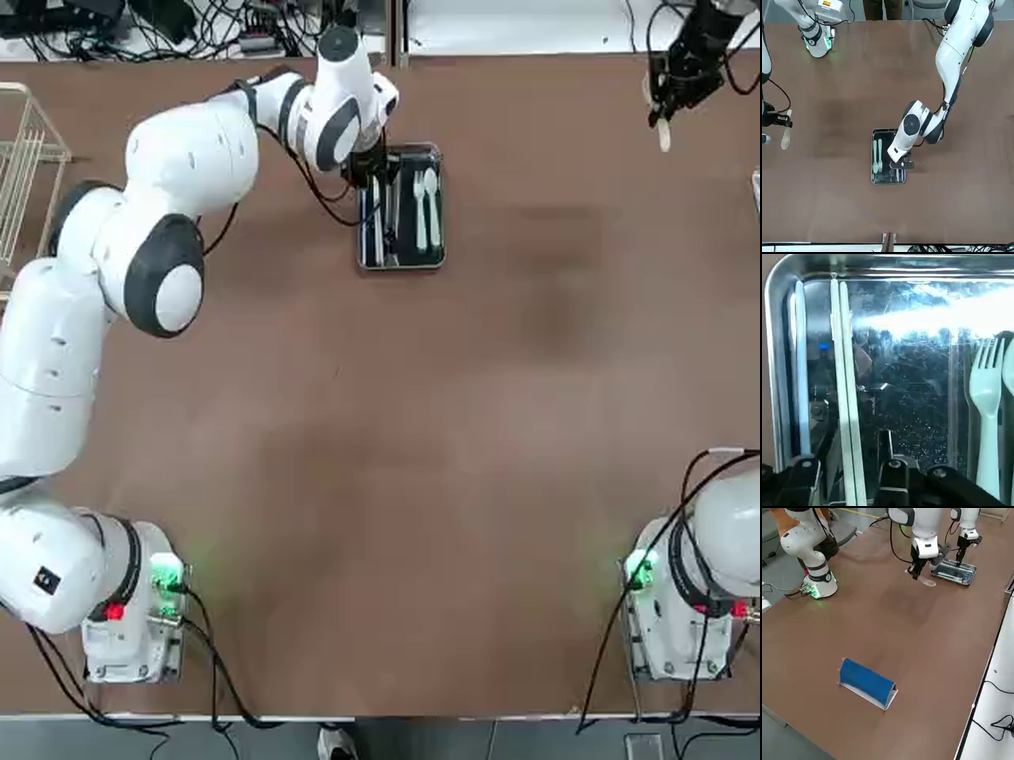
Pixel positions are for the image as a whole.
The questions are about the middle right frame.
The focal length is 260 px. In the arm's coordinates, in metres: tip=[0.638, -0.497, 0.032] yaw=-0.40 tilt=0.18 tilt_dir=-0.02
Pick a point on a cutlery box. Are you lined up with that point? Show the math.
Cutlery box: at (918, 264)
Where the gripper would land: (856, 433)
Gap right in the picture: about 0.044 m
Gap up in the picture: about 0.113 m
Picture right, in the arm's axes = (cos(yaw), sin(yaw)) = (cos(-0.40), sin(-0.40)) = (0.921, -0.389)
Picture up, in the arm's axes = (-sin(yaw), cos(yaw)) = (0.389, 0.921)
Move = gap right * picture right + gap up * picture up = 0.044 * (0.921, -0.389) + 0.113 * (0.389, 0.921) = (0.084, 0.087) m
Target = tip + move = (0.638, -0.497) + (0.084, 0.087) = (0.722, -0.410) m
Distance to move = sqrt(0.084^2 + 0.087^2) = 0.121 m
Lined up (within 0.02 m)? 0.121 >= 0.02, so no
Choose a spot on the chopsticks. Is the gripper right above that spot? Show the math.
Chopsticks: at (845, 368)
Where the gripper would land: (856, 433)
Gap right in the picture: about -0.006 m
Gap up in the picture: about 0.042 m
Picture right, in the arm's axes = (cos(yaw), sin(yaw)) = (cos(-0.40), sin(-0.40)) = (0.921, -0.389)
Picture up, in the arm's axes = (-sin(yaw), cos(yaw)) = (0.389, 0.921)
Move = gap right * picture right + gap up * picture up = -0.006 * (0.921, -0.389) + 0.042 * (0.389, 0.921) = (0.011, 0.041) m
Target = tip + move = (0.638, -0.497) + (0.011, 0.041) = (0.649, -0.456) m
Distance to move = sqrt(0.011^2 + 0.041^2) = 0.042 m
Lined up (within 0.02 m)? 0.042 >= 0.02, so no
